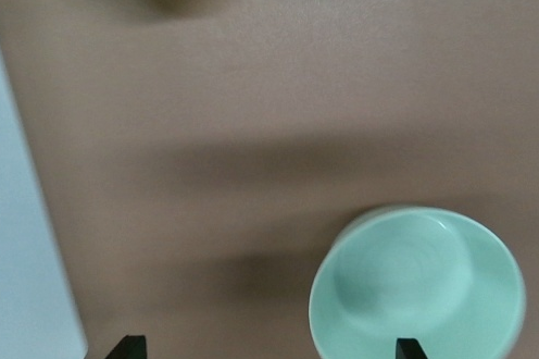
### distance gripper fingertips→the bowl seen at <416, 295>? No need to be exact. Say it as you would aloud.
Fifteen centimetres.

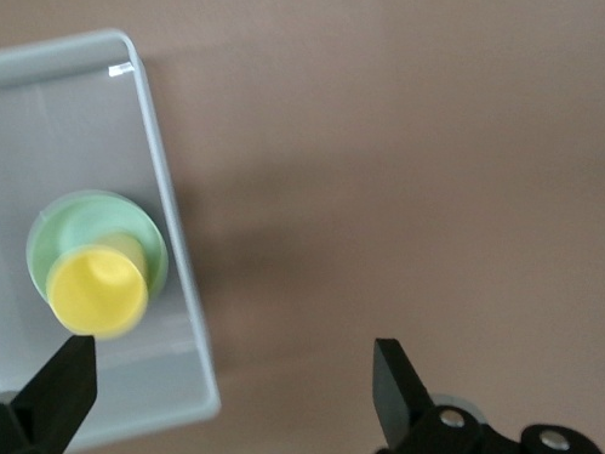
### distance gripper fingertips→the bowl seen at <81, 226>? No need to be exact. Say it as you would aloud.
Thirty-four centimetres.

